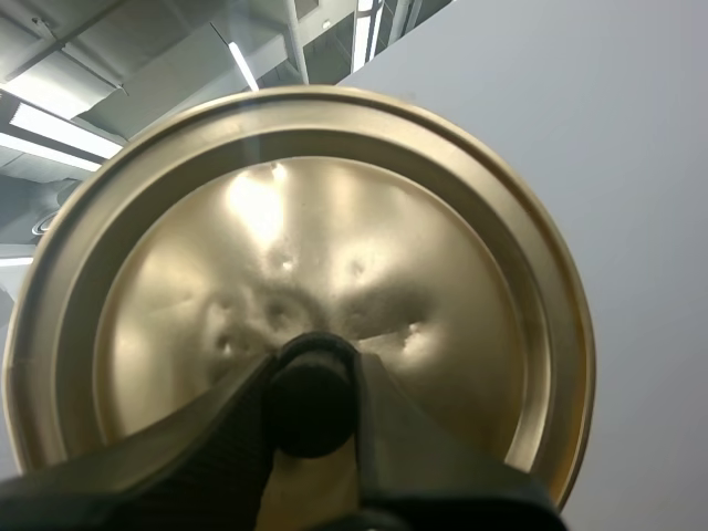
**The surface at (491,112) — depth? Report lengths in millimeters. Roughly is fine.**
Around 403mm.

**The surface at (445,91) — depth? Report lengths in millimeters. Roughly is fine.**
Around 408mm.

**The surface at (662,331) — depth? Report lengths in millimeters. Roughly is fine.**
Around 371mm.

